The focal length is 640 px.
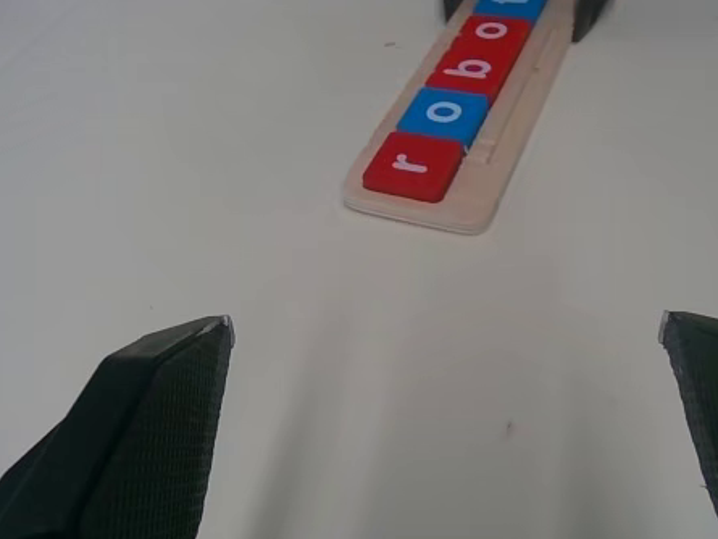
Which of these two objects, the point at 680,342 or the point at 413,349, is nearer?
the point at 680,342

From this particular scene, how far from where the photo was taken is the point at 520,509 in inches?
6.30

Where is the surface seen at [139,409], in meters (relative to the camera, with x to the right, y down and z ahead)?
(-0.024, 0.015, 0.071)

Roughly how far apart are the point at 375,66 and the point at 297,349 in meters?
0.150

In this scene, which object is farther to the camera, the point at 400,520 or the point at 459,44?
the point at 459,44

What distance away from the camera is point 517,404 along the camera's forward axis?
7.03 inches

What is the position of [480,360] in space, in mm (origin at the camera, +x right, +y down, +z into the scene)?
(37, 28, 190)

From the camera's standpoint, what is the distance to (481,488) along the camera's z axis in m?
0.165

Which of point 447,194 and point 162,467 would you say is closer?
point 162,467

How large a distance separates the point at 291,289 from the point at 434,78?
0.391ft

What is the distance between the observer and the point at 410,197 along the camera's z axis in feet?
0.760

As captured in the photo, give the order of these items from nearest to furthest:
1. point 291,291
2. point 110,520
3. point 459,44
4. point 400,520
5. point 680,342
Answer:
point 110,520
point 680,342
point 400,520
point 291,291
point 459,44

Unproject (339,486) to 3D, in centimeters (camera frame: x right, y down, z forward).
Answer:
(-0.5, 5.9, 17.2)

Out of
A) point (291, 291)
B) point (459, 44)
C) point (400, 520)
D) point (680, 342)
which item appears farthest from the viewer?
point (459, 44)

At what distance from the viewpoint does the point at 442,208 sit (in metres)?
0.227

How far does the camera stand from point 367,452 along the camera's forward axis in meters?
0.177

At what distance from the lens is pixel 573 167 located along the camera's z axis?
232 mm

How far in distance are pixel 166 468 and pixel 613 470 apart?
12.8 cm

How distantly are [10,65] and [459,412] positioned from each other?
1.102ft

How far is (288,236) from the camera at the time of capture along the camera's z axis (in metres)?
0.235

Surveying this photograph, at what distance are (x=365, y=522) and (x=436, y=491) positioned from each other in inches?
0.80

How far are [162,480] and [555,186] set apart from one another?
0.615ft

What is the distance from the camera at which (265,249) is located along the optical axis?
23.3 centimetres
